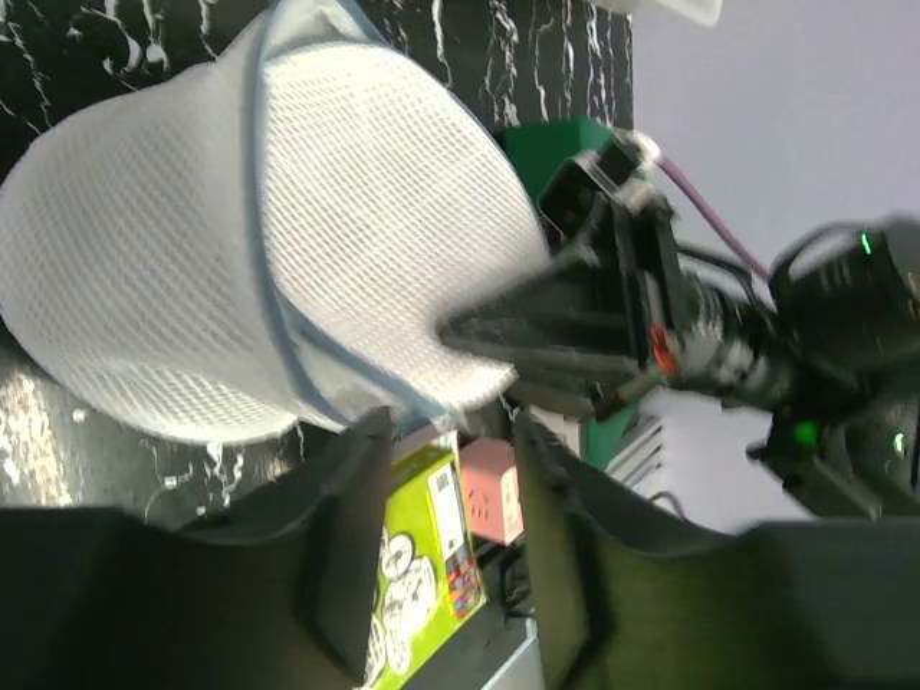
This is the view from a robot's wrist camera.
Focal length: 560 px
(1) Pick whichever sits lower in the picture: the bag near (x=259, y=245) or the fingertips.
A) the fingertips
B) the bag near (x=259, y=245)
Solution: A) the fingertips
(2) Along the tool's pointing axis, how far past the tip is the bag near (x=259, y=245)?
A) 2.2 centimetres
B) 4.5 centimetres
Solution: B) 4.5 centimetres
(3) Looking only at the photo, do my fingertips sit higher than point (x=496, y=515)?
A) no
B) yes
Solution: B) yes
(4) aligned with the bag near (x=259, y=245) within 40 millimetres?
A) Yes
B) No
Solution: B) No
